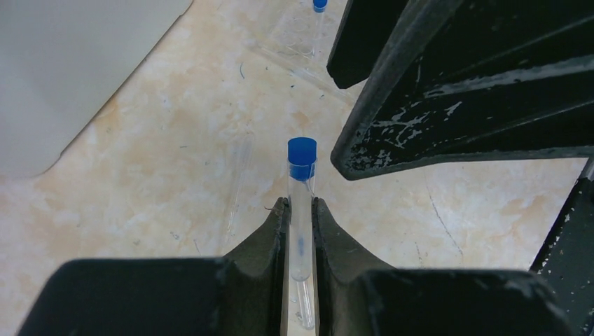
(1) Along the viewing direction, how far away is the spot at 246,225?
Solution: 30.3 centimetres
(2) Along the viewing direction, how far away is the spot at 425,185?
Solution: 31.2 centimetres
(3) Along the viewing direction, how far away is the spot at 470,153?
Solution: 7.5 centimetres
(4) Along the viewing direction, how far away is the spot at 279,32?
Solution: 34.1 centimetres
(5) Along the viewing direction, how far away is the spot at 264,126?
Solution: 32.1 centimetres
